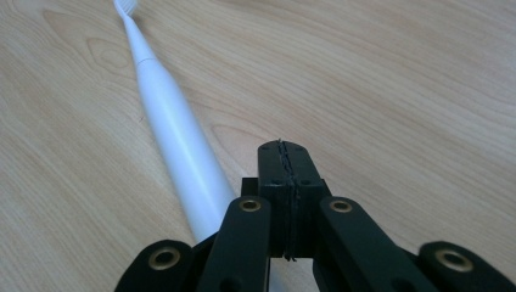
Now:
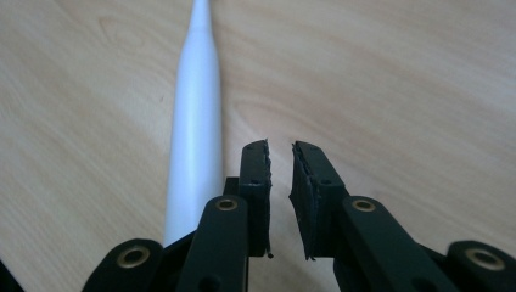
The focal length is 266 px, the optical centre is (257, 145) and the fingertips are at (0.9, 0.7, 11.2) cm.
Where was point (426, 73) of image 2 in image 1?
[395, 104]
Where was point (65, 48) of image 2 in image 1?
[50, 65]
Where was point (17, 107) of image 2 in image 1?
out of view
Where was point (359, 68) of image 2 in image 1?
[333, 96]
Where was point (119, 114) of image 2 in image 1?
[98, 133]
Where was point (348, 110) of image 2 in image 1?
[320, 136]
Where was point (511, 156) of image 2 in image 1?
[470, 185]
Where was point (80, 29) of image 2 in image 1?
[67, 48]
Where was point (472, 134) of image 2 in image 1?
[436, 163]
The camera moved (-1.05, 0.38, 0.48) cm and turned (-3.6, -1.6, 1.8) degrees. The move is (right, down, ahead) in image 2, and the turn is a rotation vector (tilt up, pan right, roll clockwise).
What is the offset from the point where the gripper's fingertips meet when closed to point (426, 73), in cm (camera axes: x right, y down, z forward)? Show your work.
Same point in image 1: (395, 104)
Lens distortion: small
Without the rotation = (395, 104) rotated by (3.6, 1.6, -1.8) degrees = (405, 81)
Shift in x = 405 − 426 = -21 px
Pixels from centre = 405 − 257 = 148 px
Depth = (focal length × move right − pixels from centre × move ahead) ÷ shift = (266 × (-1.05) − 148 × 0.48) ÷ (-21) = (-279.3 − 71.04) ÷ (-21) = -350.34 ÷ (-21) = 16.7 cm
Right of the camera = (x − centre x) × depth ÷ focal length = (426 − 257) × 16.7 ÷ 266 = 10.6 cm
Down from the camera = (y − centre y) × depth ÷ focal length = (73 − 145) × 16.7 ÷ 266 = -4.5 cm
From the fingertips = (right, down, depth) − fingertips = (10.6, -4.5, 16.7) − (0.9, 0.7, 11.2) = (9.7, -5.2, 5.5) cm
Would closing now pinch that exact spot? no
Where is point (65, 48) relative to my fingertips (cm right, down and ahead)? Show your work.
Same point in image 1: (50, 65)
Lens distortion: small
Without the rotation = (50, 65) rotated by (3.6, 1.6, -1.8) degrees = (55, 55)
Shift in x = 55 − 65 = -10 px
Pixels from centre = 55 − 257 = -202 px
Depth = (focal length × move right − pixels from centre × move ahead) ÷ shift = (266 × (-1.05) − (-202) × 0.48) ÷ (-10) = (-279.3 − (-96.96)) ÷ (-10) = -182.34 ÷ (-10) = 18.2 cm
Right of the camera ≈ -13.3 cm
Down from the camera ≈ -6.8 cm
From the fingertips = (right, down, depth) − fingertips = (-13.3, -6.8, 18.2) − (0.9, 0.7, 11.2) = (-14.2, -7.5, 7.0) cm
Would closing now pinch that exact spot? no
